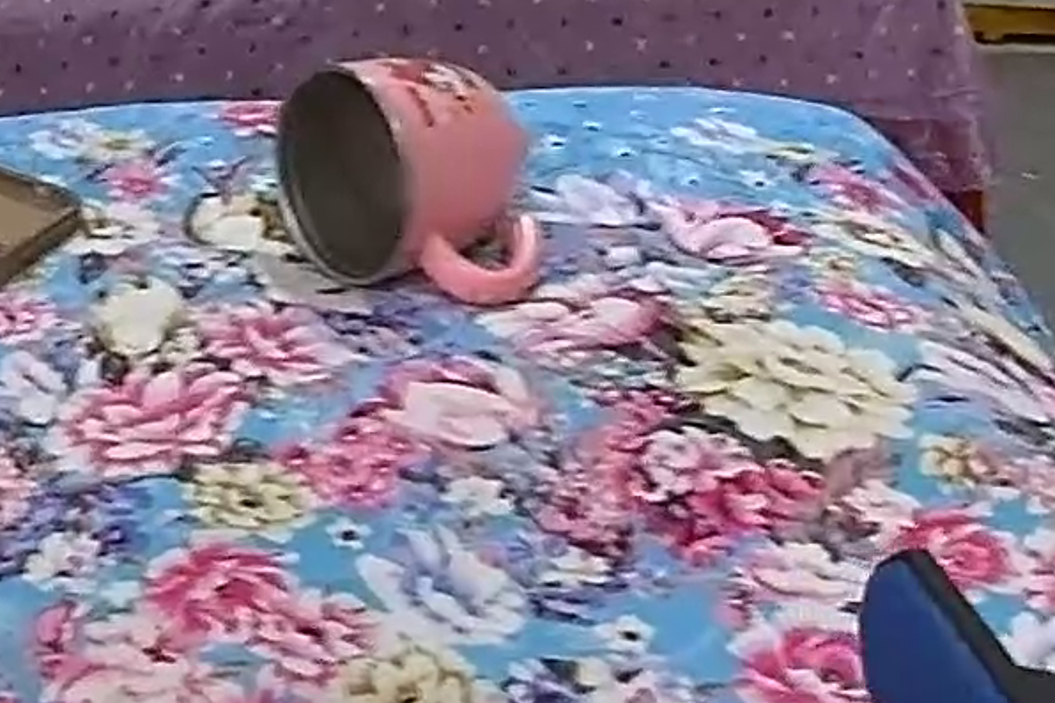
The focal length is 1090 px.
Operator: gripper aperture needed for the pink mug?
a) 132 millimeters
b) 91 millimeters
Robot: b
